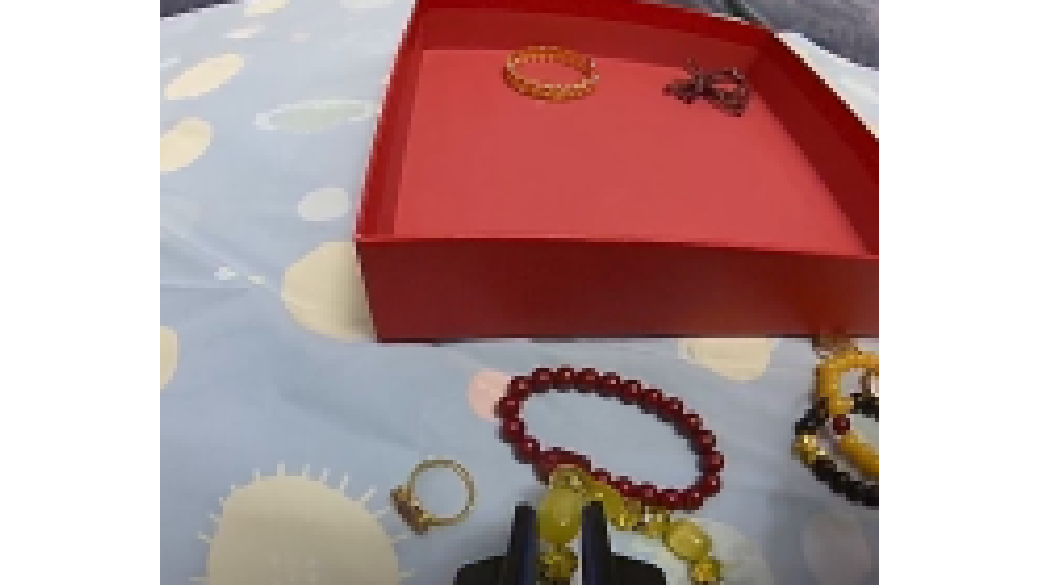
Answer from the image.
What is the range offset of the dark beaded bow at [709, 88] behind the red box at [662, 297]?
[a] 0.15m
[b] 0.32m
[a] 0.15m
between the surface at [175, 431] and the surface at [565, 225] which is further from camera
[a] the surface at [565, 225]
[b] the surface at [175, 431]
[a] the surface at [565, 225]
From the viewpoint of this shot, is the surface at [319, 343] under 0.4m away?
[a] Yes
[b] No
[a] Yes
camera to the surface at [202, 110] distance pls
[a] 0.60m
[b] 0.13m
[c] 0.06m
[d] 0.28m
[d] 0.28m
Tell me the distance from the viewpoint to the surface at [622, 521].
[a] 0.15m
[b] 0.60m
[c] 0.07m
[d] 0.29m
[a] 0.15m
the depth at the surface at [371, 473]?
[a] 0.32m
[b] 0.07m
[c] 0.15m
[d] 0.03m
[c] 0.15m
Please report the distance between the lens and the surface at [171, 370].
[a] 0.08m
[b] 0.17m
[b] 0.17m
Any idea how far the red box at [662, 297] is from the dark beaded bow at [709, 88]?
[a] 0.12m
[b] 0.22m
[b] 0.22m
